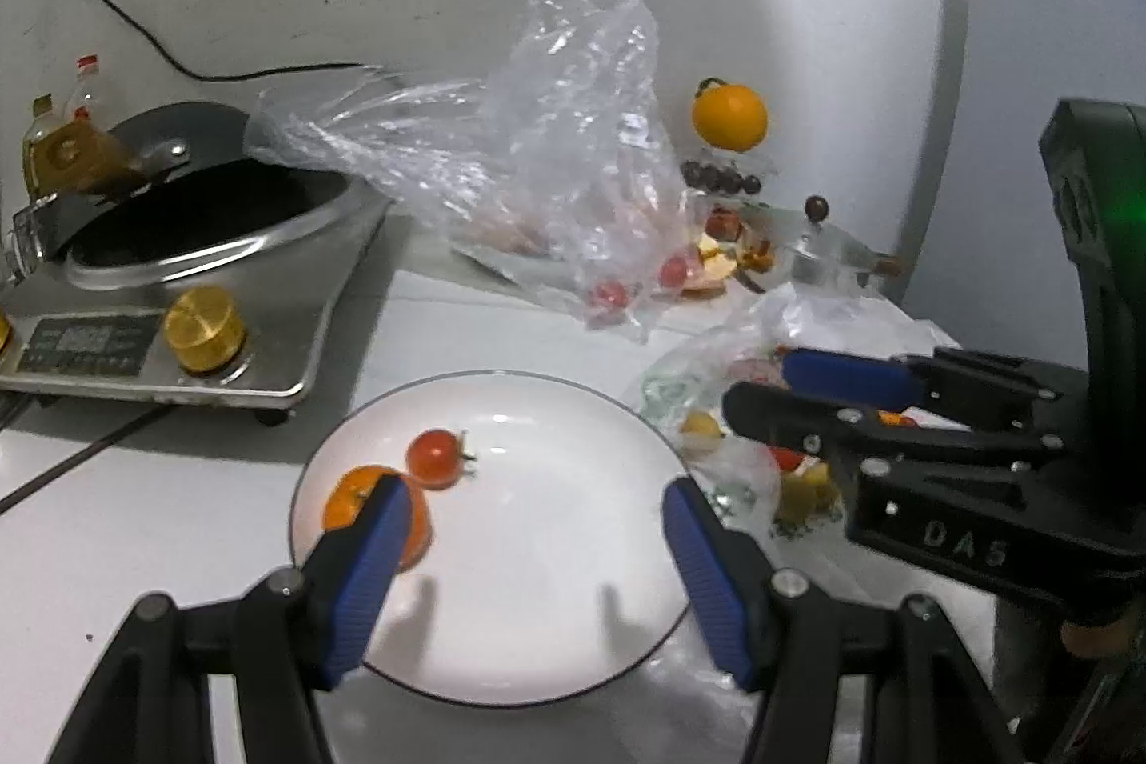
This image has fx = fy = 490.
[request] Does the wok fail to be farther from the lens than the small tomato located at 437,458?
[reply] no
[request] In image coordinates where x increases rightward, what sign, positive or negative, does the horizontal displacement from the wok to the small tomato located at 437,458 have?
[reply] positive
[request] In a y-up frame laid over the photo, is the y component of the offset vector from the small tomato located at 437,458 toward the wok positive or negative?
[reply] positive
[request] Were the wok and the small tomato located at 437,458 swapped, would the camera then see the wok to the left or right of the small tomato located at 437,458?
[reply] right
